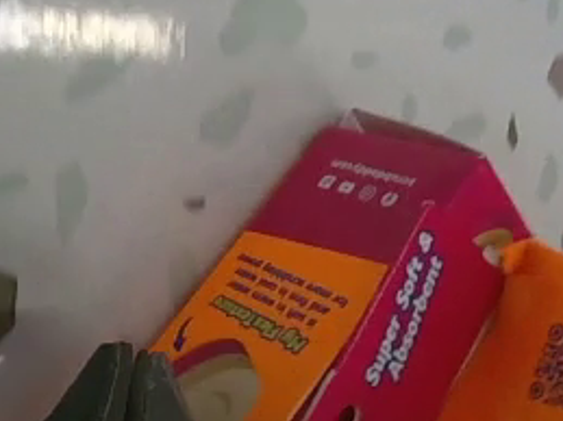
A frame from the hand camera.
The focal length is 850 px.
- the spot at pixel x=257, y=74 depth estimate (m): 0.177
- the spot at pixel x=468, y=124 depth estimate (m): 0.220
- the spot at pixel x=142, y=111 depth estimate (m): 0.161
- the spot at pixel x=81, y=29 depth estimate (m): 0.150
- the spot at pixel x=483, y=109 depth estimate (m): 0.223
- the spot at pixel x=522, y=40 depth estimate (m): 0.226
